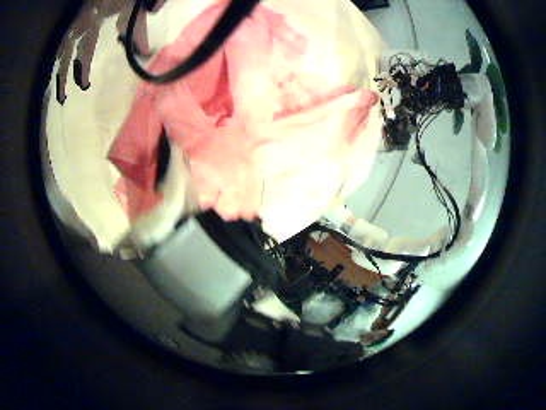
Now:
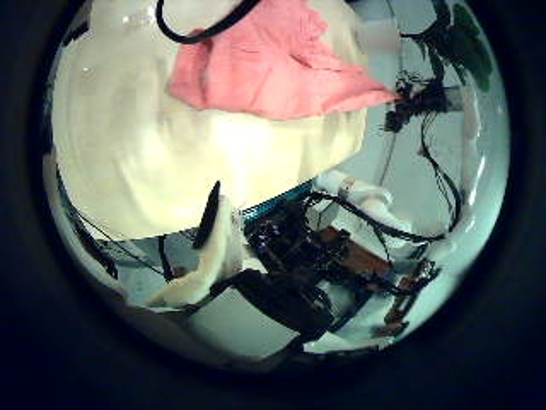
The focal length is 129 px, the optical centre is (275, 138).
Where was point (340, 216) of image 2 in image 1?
hidden
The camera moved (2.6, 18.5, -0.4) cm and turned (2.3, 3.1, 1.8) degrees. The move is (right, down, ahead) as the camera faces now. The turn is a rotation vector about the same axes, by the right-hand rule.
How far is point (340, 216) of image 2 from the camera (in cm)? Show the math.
Same point in image 1: hidden, so can't triangulate
Depth ≈ 135.7 cm
